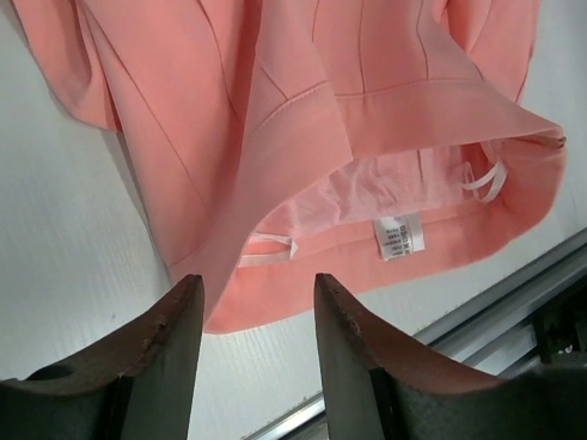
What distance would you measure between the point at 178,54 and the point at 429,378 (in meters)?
0.194

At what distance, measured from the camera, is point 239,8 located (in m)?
0.233

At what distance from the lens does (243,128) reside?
250 millimetres

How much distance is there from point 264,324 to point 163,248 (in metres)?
0.076

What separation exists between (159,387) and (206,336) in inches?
7.05

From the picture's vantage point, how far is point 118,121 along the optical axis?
22.8 centimetres

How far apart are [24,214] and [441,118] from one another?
232mm

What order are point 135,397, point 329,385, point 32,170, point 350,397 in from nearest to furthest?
point 135,397 → point 350,397 → point 329,385 → point 32,170

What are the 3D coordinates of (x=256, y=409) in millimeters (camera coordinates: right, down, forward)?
(-23, 114, 276)

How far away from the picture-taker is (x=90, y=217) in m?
0.229

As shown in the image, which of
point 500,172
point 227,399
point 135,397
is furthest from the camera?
point 500,172

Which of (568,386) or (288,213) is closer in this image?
(568,386)

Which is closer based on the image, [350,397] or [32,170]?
[350,397]

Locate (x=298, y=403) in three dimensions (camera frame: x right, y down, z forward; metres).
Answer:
(0.002, 0.116, 0.292)

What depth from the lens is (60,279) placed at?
8.71 inches

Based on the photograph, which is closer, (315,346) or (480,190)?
(315,346)

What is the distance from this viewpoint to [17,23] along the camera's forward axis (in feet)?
0.693

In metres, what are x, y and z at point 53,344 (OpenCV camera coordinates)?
(-0.118, 0.061, 0.219)

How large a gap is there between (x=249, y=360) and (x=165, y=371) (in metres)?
0.192

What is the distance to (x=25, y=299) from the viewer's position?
0.213m

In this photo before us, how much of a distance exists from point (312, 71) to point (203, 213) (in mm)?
90

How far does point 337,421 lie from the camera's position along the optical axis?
0.109 m

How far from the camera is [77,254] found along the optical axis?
0.739ft
